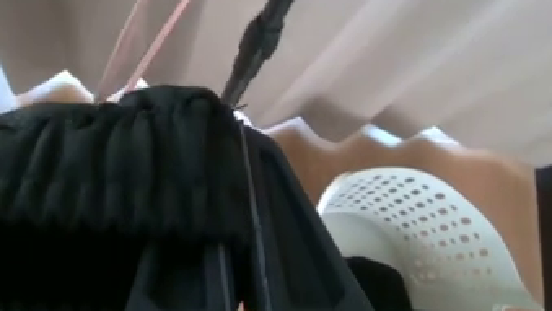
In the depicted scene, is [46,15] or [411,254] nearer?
[46,15]

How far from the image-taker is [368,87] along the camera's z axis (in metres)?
1.162

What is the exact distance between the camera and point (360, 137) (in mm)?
1486

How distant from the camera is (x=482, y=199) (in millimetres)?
1537

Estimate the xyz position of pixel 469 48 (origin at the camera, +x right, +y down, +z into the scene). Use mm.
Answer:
(327, -185, 982)

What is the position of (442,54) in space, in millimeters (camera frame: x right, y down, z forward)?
(285, -177, 992)

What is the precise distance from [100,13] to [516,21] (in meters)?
0.686

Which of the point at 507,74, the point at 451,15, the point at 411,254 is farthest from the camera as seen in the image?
the point at 411,254

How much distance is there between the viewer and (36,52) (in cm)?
108.8

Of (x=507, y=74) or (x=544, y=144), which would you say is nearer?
(x=507, y=74)

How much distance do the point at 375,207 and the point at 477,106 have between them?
1.035ft

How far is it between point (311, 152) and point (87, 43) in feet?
2.162

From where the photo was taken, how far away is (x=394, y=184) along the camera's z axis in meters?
1.190

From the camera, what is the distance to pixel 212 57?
108.3 cm

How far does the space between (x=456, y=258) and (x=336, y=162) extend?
38.0 cm

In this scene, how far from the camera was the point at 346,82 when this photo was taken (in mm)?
1180

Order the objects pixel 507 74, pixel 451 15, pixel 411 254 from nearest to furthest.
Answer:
1. pixel 451 15
2. pixel 507 74
3. pixel 411 254

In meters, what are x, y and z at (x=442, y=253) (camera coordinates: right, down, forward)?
(0.368, 0.221, 1.268)

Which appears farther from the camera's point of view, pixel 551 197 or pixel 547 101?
pixel 551 197

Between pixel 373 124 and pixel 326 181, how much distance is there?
0.190 meters

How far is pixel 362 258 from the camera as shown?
54.04 inches

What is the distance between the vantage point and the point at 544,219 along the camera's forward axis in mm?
1530

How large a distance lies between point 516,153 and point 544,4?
0.730m
